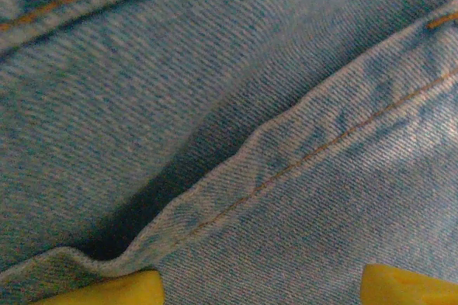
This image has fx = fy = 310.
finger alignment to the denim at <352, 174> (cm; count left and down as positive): -2.9, -3.1
